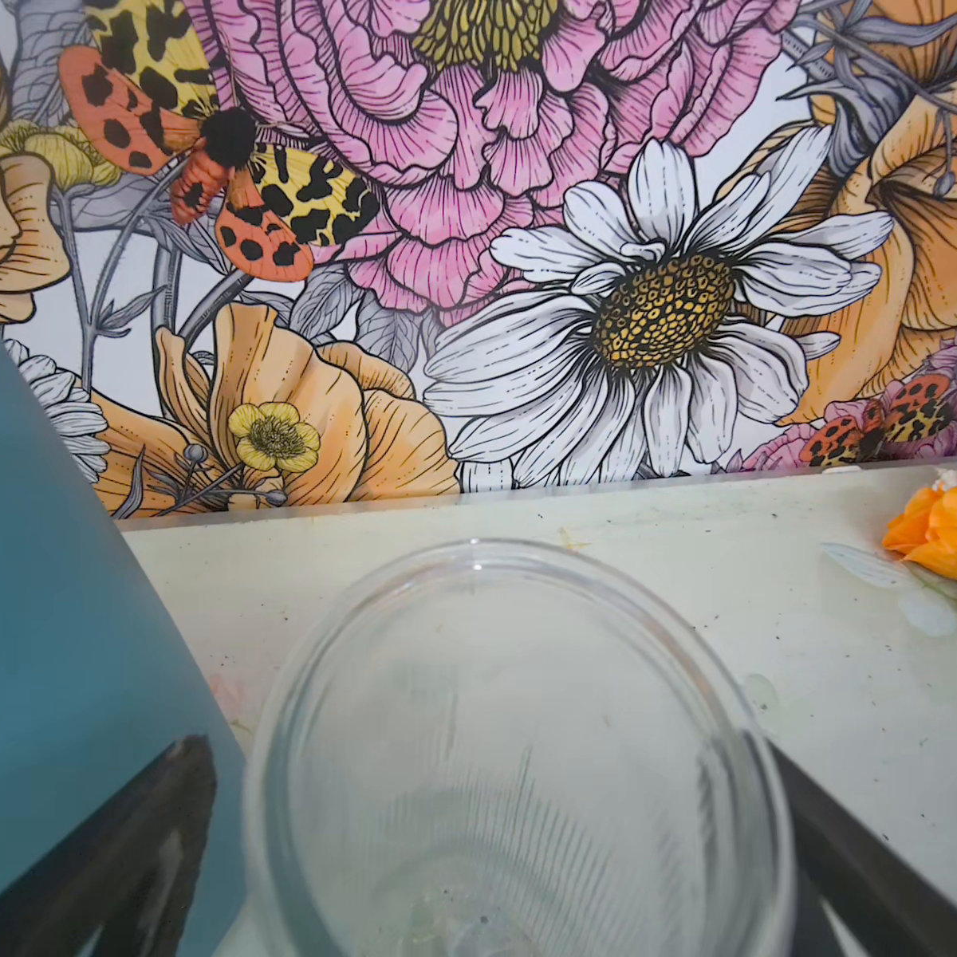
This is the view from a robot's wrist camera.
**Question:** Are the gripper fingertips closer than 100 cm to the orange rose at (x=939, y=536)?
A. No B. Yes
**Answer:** B

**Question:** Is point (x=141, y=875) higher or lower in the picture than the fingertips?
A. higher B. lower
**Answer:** B

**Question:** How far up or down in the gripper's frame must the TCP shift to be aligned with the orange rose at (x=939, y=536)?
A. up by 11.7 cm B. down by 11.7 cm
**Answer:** B

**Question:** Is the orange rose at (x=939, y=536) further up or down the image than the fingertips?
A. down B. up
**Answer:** B

